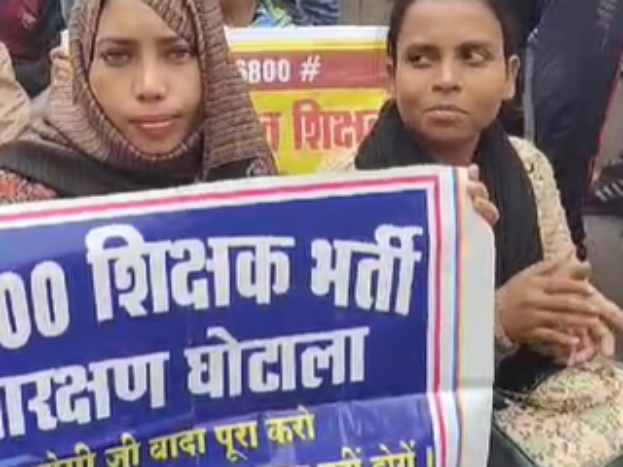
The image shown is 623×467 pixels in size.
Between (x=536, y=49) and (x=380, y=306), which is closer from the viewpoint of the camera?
(x=380, y=306)

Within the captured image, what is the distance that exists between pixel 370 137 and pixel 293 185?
27.6 inches

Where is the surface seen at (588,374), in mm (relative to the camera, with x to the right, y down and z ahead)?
(507, 258, 2446)

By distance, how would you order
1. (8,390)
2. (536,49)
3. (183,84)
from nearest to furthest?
(8,390), (183,84), (536,49)

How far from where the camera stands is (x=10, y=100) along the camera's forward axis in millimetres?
3060

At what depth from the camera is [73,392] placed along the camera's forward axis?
1.91m

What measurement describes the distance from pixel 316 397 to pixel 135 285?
1.12ft

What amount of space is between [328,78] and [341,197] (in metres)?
1.48

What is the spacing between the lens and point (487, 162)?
8.49ft

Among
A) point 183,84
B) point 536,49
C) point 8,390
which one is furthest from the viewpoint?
point 536,49

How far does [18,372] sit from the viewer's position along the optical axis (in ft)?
6.16

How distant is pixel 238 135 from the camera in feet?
7.90

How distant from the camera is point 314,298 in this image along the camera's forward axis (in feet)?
6.63

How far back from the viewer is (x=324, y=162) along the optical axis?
11.2ft

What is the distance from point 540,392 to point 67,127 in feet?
3.24

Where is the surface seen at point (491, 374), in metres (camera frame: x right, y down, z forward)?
(0.29, 0.22, 2.11)

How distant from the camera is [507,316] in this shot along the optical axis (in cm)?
232

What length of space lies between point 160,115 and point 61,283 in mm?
525

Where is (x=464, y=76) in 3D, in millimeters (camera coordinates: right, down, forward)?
(291, -298, 2564)

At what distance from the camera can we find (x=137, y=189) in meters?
2.39

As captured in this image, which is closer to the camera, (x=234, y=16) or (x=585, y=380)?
(x=585, y=380)

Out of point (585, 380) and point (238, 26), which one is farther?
point (238, 26)

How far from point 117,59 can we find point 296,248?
1.85 ft
